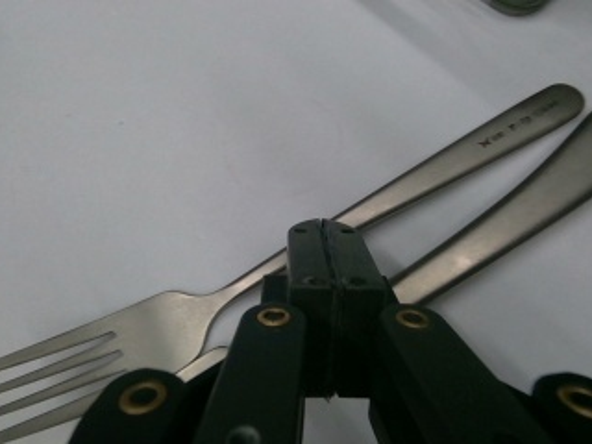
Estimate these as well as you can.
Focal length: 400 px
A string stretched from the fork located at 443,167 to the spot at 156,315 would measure 4 inches.
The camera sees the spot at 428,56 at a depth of 6 inches.
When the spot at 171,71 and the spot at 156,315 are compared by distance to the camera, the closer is the spot at 156,315.
